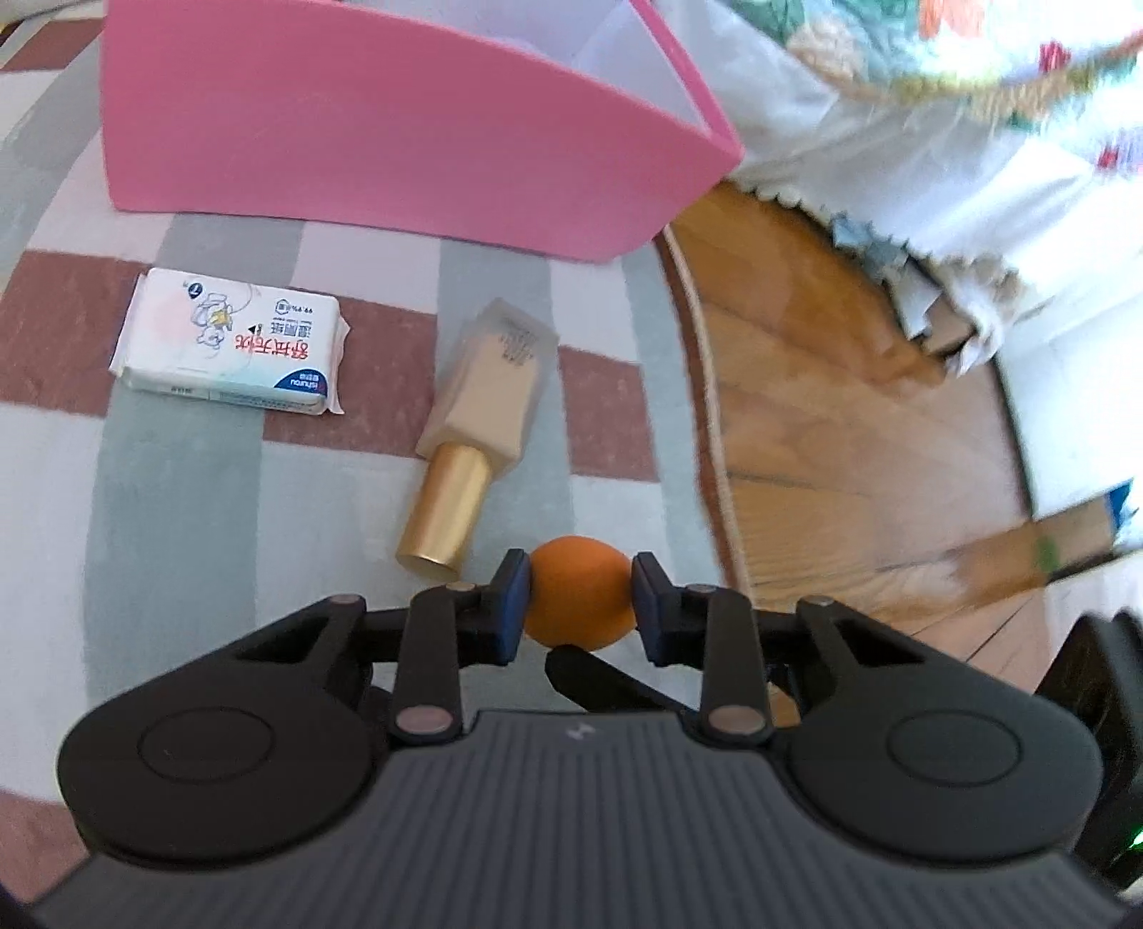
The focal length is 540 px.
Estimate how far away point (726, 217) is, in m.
0.443
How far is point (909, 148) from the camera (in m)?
0.435
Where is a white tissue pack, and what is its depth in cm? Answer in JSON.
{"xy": [200, 336], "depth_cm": 14.0}
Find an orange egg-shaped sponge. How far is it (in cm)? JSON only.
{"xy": [581, 579], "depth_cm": 13.8}
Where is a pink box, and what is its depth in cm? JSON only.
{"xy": [331, 111], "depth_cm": 14.8}
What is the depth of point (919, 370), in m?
0.675
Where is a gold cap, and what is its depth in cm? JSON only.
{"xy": [434, 543], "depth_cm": 16.3}
